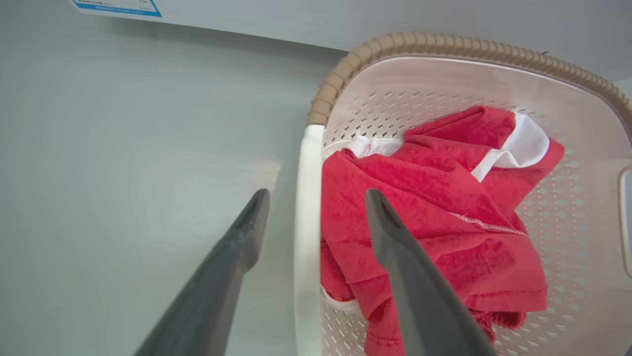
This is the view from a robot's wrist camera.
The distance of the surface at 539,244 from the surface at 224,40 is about 362 millimetres.
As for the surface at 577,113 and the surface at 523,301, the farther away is the surface at 577,113.
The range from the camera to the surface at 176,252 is 203 millimetres.
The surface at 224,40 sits 226 millimetres from the camera.
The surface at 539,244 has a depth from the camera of 231 millimetres.
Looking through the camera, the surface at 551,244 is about 223 millimetres away.
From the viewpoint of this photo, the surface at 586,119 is 190 millimetres away.
